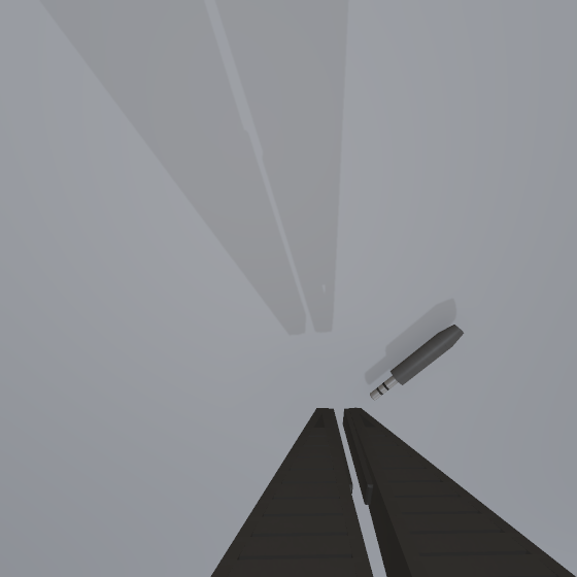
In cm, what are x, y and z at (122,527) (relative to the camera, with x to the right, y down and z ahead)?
(-9.0, 12.9, 13.9)

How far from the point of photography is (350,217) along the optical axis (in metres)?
0.092

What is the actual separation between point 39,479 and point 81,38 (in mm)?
182

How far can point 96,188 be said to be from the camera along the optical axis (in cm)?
8.3

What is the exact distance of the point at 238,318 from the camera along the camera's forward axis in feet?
0.335

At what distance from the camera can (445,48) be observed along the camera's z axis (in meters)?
0.077

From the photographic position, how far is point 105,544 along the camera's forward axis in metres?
0.143

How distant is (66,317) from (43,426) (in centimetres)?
5.8

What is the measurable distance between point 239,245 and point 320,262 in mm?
31

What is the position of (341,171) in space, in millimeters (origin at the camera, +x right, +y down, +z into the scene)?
(18, -39, 86)

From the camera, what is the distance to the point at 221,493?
135 millimetres

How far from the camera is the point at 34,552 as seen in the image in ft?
0.465

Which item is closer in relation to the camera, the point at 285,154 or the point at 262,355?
the point at 285,154

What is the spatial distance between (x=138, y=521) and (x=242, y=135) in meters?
0.195

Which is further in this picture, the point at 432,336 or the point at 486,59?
the point at 432,336

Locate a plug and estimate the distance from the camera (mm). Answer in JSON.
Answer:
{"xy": [419, 359], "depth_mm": 106}

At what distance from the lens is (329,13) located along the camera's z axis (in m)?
0.072

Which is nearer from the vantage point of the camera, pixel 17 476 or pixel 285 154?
pixel 285 154
